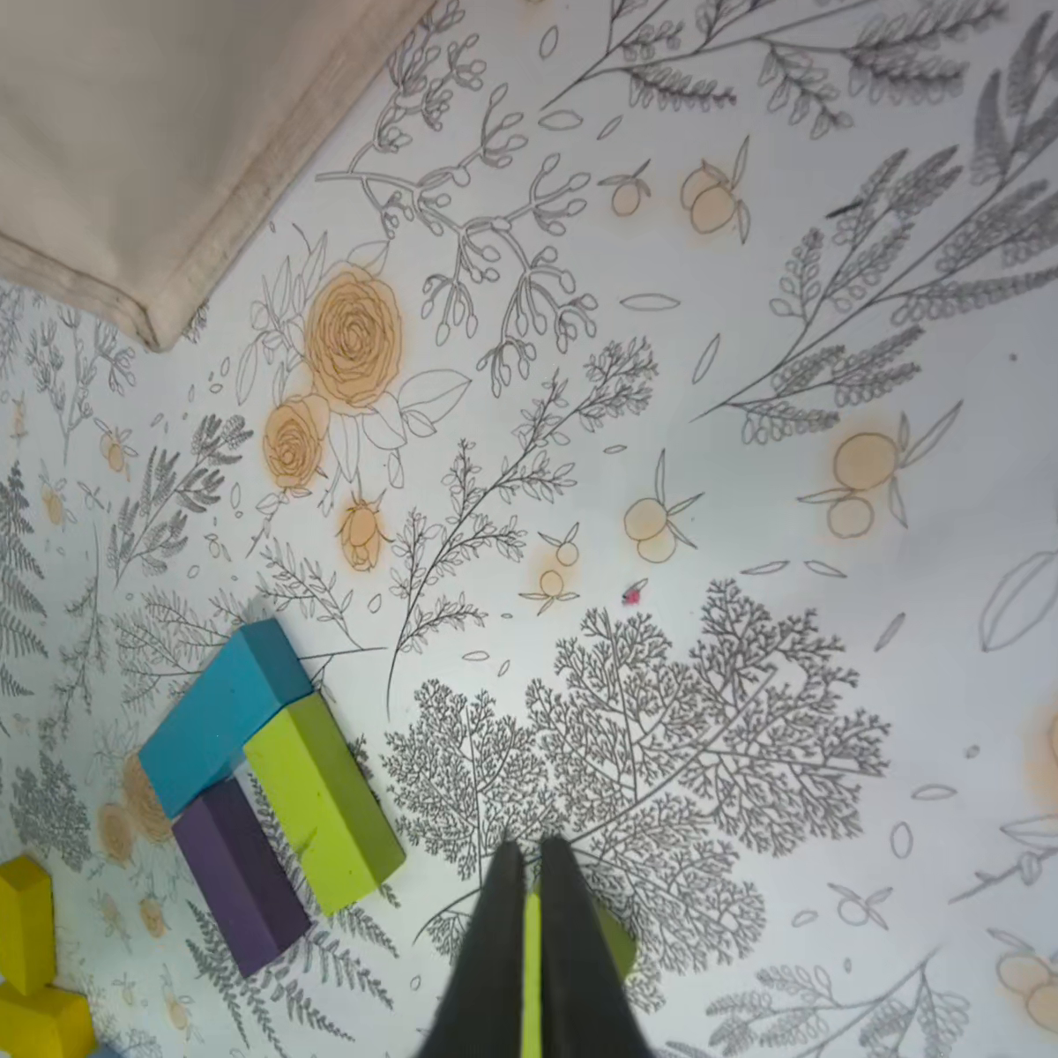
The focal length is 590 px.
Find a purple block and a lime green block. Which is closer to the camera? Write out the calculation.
Purple block: pixel (218, 831), depth ≈ 22.0 cm
Lime green block: pixel (335, 828), depth ≈ 18.8 cm
Compare the depths: 18.8 < 22.0
Closer: lime green block
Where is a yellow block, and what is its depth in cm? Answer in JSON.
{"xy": [24, 912], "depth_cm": 31.5}
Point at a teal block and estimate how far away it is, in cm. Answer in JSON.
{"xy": [253, 681], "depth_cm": 19.9}
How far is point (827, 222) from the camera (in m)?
0.120
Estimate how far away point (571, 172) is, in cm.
14.3
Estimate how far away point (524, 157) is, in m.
0.149
